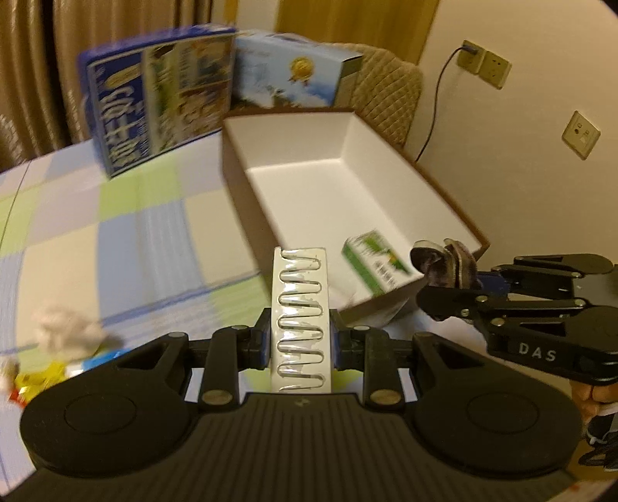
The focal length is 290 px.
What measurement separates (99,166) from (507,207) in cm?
100.1

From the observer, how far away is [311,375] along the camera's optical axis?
118 mm

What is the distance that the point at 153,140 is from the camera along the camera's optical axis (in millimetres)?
450

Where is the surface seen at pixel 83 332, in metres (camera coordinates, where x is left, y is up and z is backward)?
(0.221, -0.087, -0.219)

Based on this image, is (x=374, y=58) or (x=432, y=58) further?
(x=432, y=58)

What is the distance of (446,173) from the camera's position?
826mm

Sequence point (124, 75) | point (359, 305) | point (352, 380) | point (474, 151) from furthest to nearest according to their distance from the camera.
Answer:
point (474, 151) > point (124, 75) > point (352, 380) > point (359, 305)

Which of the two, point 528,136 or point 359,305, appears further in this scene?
point 528,136

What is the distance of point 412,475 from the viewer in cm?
3.6

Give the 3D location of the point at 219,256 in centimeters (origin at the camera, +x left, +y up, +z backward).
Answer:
(11.0, -1.5, -37.1)

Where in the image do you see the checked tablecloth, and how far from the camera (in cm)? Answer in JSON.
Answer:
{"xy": [128, 232], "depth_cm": 36.4}

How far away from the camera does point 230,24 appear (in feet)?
2.450

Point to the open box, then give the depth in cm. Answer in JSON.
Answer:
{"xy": [332, 182], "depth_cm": 51.2}

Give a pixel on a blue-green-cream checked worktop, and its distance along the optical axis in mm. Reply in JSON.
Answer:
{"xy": [116, 216], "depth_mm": 376}

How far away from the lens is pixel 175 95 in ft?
1.381

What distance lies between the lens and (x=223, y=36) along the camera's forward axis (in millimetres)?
400

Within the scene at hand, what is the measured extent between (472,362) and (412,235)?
0.386 m

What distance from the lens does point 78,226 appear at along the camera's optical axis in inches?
13.76

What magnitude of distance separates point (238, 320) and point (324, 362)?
0.716ft

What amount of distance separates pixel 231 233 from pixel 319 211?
0.470 ft
